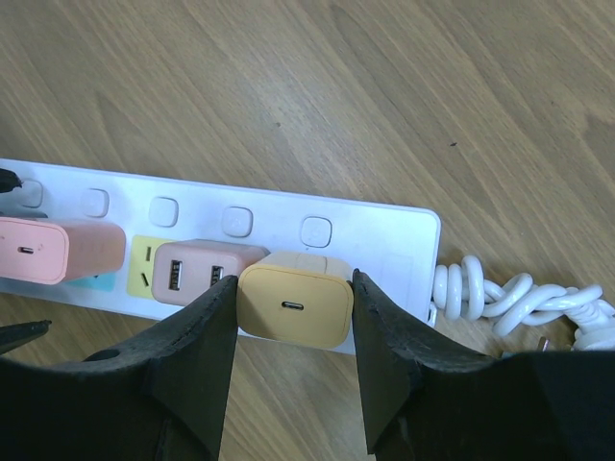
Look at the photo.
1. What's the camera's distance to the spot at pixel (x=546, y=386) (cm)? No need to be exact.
roughly 3 cm
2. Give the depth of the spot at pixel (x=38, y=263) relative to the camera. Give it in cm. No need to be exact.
roughly 17 cm
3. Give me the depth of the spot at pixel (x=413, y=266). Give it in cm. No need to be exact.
roughly 19 cm
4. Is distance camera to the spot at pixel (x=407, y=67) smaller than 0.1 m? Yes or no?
no
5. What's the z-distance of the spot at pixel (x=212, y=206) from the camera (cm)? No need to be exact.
roughly 20 cm
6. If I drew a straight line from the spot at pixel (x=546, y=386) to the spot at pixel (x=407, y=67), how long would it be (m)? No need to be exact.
roughly 0.22 m
